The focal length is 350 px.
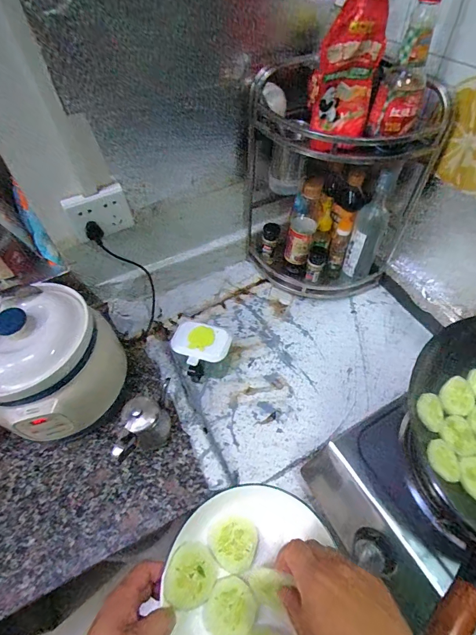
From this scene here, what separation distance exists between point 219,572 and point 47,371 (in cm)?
36.6

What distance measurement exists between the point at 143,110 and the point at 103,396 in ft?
1.615

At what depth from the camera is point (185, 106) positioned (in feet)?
2.021

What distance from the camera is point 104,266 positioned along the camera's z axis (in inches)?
29.84

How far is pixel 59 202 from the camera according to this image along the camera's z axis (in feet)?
1.965

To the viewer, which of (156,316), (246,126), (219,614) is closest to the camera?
(219,614)

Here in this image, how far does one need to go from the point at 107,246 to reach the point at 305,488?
0.574 metres

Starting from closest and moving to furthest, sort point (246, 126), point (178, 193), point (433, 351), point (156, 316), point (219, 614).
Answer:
1. point (219, 614)
2. point (433, 351)
3. point (246, 126)
4. point (178, 193)
5. point (156, 316)

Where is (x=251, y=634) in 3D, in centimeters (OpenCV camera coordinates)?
(1.3, 29.8, 33.1)

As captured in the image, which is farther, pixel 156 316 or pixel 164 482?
pixel 156 316

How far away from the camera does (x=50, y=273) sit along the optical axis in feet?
2.424

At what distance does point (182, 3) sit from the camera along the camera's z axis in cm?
50.8

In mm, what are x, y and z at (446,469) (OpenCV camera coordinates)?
(267, 195, 451)

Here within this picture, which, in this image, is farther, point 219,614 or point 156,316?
point 156,316

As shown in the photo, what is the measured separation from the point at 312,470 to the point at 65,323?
46.2 cm

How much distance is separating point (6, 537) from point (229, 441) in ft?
1.274

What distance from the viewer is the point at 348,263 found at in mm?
832

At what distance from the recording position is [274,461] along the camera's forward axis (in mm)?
644

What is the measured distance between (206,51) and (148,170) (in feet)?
0.700

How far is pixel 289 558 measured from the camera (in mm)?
308

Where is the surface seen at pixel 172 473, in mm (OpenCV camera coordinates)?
(-116, 275, 619)

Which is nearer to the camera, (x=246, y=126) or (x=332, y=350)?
(x=246, y=126)

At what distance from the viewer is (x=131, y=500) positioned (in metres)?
0.597
